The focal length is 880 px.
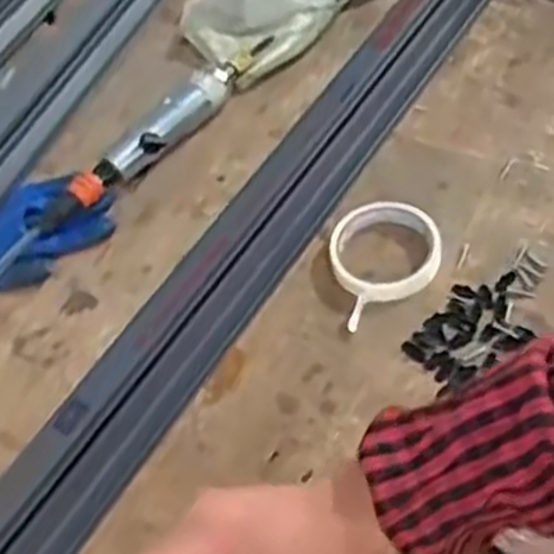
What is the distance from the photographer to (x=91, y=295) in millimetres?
768

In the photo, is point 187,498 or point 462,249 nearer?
point 187,498

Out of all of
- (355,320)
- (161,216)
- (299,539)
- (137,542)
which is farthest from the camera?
(161,216)

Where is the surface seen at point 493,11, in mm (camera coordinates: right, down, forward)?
(228, -280, 905)

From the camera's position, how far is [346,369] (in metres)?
0.69

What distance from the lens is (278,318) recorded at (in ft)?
2.37

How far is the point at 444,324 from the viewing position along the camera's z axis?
0.69m

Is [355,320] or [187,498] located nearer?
[187,498]

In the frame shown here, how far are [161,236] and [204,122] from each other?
0.13 meters

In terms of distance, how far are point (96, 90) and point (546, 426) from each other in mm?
666

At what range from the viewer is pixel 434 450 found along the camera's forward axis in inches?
16.76

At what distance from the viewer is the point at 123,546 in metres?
0.64

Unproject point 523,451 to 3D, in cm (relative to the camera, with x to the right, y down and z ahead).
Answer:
(11.6, 8.2, 40.1)

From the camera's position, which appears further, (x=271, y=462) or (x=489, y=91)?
(x=489, y=91)

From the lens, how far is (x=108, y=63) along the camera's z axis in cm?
94.4

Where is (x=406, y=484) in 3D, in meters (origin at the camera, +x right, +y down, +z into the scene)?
(0.063, 0.101, 0.423)

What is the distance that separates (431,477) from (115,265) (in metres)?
0.43

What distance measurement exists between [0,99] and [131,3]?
0.591ft

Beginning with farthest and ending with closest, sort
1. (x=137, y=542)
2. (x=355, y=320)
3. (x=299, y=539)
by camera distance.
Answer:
(x=355, y=320)
(x=137, y=542)
(x=299, y=539)

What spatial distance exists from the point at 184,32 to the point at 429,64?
0.26m

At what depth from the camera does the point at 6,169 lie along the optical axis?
2.842 feet

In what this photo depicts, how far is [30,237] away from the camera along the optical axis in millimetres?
777

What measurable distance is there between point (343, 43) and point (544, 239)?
0.33 meters
